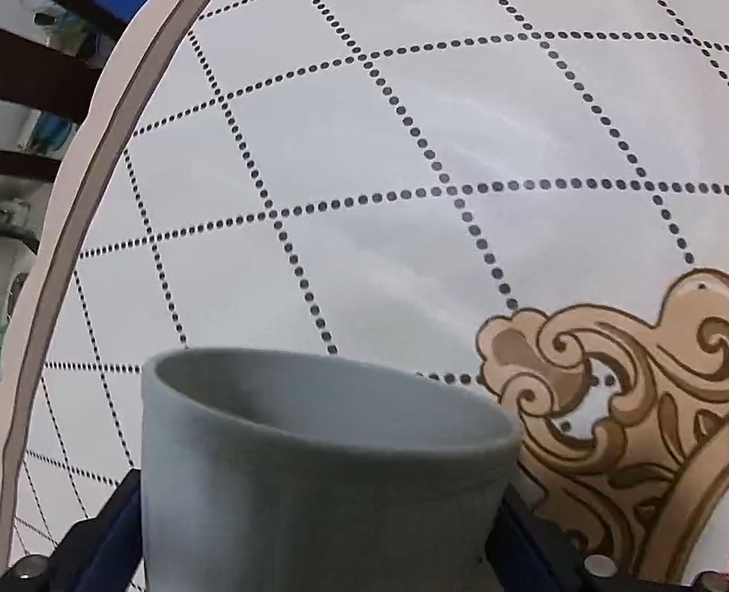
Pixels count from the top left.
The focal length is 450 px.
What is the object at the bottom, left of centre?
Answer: A plain grey cup
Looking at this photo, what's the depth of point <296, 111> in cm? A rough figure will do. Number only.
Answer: 15
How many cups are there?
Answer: Just one
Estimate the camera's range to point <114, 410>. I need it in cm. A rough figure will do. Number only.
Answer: 18
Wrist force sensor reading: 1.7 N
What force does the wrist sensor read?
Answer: The wrist force sensor reads 1.7 N.
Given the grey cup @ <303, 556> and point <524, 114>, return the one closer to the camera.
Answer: grey cup @ <303, 556>
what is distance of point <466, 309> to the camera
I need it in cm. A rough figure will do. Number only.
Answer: 13
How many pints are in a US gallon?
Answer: 8 US pints
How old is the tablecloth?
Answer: The photo can't show how old the tablecloth is.
